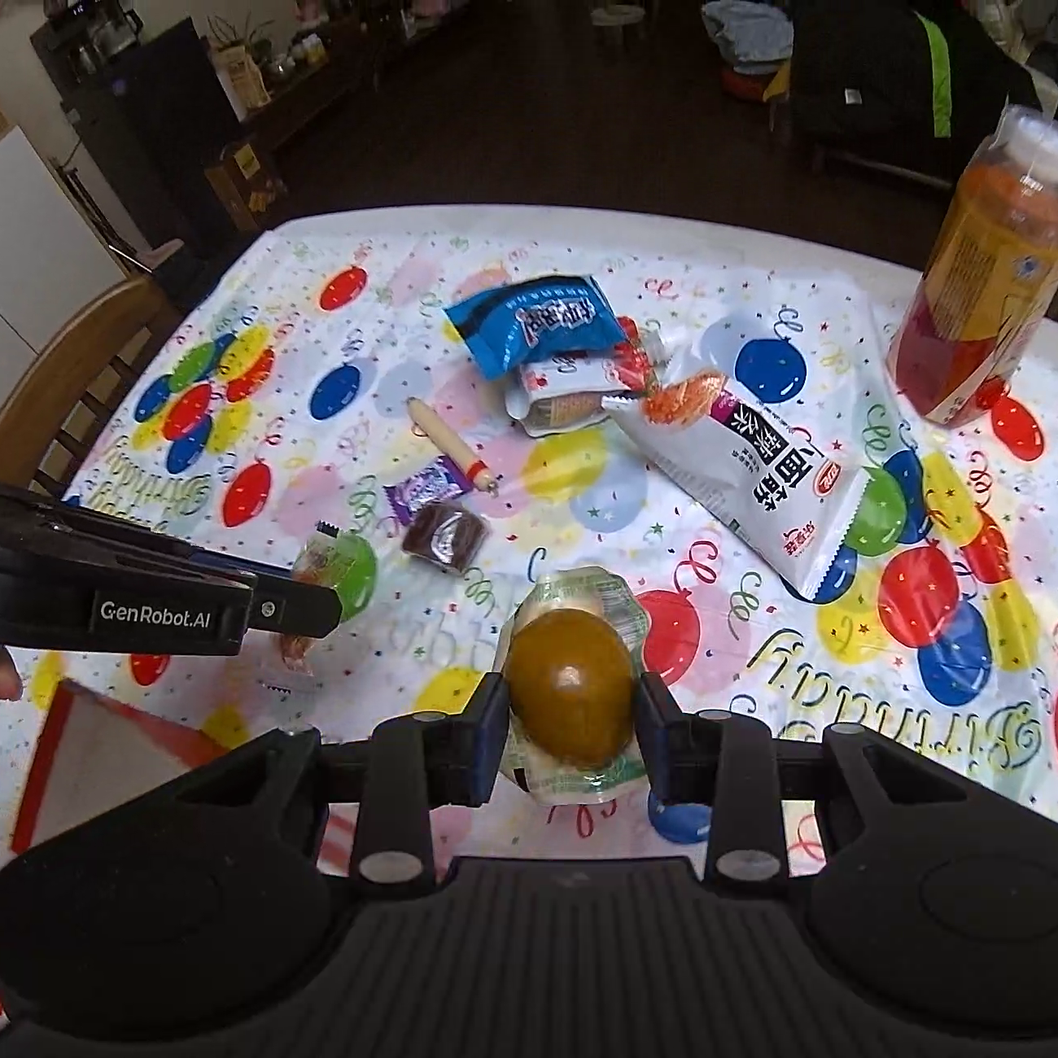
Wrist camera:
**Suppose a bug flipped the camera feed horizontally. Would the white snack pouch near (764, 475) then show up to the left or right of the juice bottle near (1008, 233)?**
right

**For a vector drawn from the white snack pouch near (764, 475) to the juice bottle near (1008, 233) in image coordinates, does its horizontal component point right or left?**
right

